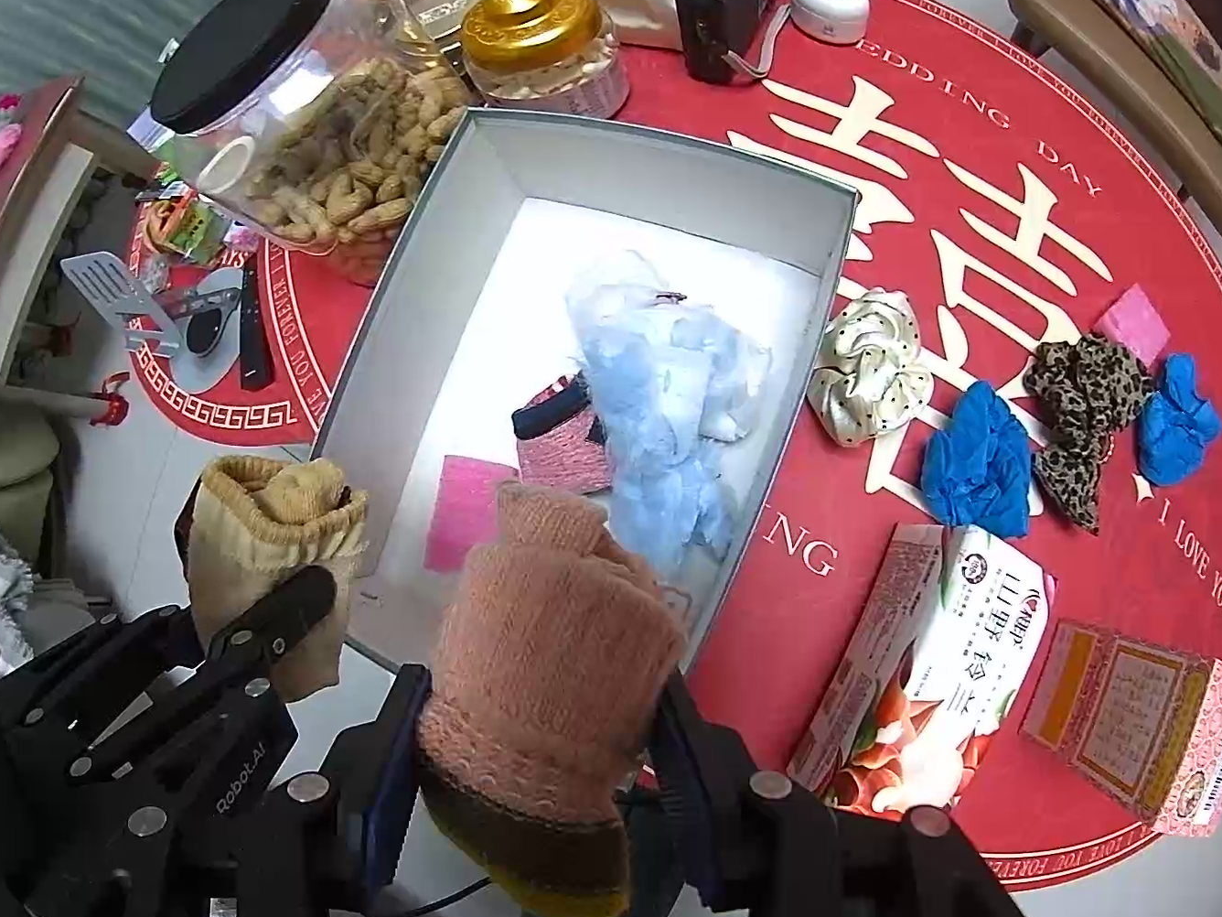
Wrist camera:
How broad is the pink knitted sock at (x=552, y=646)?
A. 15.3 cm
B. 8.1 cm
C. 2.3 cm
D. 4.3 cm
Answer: D
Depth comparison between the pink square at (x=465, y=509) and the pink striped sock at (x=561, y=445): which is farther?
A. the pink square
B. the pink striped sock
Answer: A
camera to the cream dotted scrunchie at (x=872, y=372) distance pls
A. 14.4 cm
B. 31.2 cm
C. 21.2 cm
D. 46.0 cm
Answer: C
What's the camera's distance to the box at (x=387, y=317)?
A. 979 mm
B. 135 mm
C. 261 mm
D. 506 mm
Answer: C
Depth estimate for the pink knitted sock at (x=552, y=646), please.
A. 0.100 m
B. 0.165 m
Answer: A
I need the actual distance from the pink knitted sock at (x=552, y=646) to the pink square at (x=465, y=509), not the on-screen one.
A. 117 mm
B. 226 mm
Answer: B
